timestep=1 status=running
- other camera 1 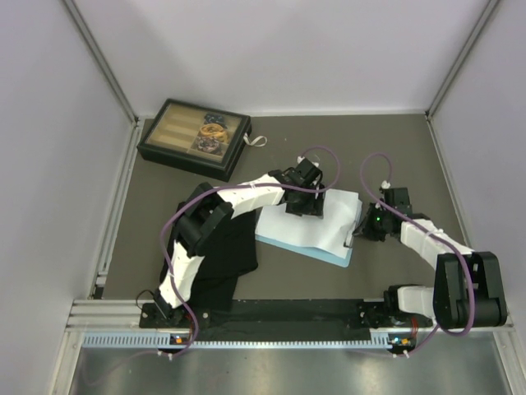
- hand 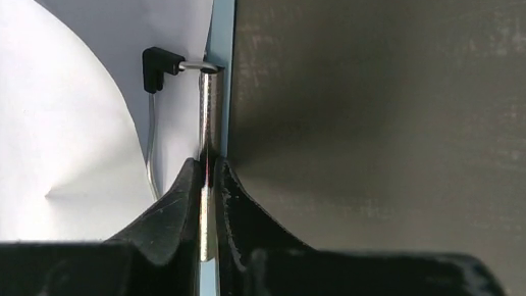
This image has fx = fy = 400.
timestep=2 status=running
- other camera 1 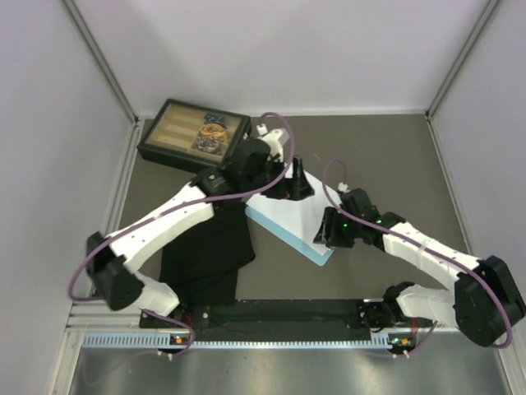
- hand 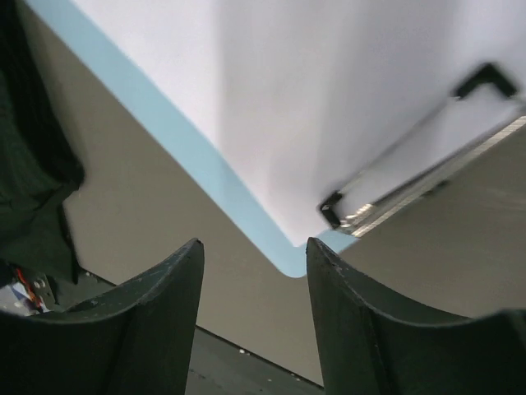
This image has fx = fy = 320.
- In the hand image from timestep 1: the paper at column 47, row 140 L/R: left
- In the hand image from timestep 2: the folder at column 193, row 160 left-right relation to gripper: left
